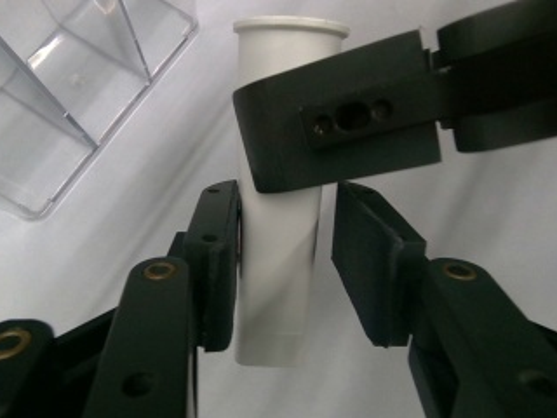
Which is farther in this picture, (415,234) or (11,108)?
(11,108)

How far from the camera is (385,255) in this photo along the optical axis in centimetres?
8.1

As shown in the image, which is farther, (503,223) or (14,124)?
(503,223)

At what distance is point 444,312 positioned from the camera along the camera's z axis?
0.214ft

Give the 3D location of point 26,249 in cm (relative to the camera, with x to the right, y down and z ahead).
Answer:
(-10.9, 1.8, 15.8)

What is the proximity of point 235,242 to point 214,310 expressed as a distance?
1.8 cm

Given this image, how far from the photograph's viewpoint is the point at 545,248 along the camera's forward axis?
19.0cm

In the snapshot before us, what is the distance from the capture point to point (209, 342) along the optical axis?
0.267 ft

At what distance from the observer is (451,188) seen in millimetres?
191

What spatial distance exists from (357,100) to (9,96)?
0.181m

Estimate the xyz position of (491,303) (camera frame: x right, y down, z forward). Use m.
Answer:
(0.036, 0.016, 0.065)

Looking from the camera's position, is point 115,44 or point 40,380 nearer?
point 40,380

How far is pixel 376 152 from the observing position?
0.212 feet

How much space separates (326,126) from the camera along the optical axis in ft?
0.213

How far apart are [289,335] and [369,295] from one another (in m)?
0.029

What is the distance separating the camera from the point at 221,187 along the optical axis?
0.337ft

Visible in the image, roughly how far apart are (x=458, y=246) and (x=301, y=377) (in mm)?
96

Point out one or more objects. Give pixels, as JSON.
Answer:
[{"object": "clear box", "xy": [40, 105]}]
